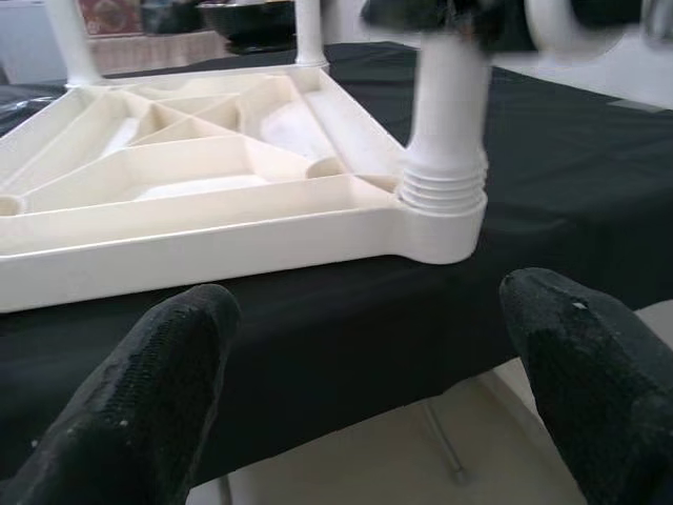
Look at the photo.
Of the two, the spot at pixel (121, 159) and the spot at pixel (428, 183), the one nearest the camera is the spot at pixel (428, 183).
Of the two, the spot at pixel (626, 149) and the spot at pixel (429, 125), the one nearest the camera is the spot at pixel (429, 125).
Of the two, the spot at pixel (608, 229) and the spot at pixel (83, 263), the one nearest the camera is the spot at pixel (83, 263).
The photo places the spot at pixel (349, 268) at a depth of 26.3 cm.
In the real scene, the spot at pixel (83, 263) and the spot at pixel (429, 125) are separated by 20.5 cm, point to point.
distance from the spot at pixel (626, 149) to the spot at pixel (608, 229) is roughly 16.2 cm
